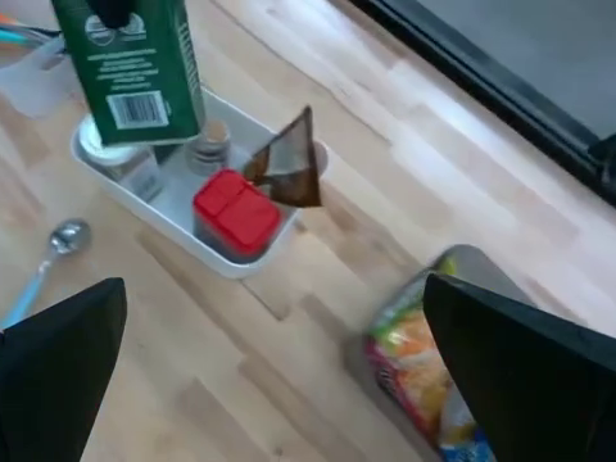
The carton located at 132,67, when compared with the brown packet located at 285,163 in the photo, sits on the left.
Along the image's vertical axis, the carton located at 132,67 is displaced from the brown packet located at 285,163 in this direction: up.
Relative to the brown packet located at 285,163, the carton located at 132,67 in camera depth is closer.
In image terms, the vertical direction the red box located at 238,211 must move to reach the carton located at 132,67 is up.
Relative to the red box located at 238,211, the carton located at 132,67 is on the left in the image.
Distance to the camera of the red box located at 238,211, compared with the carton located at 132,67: farther.
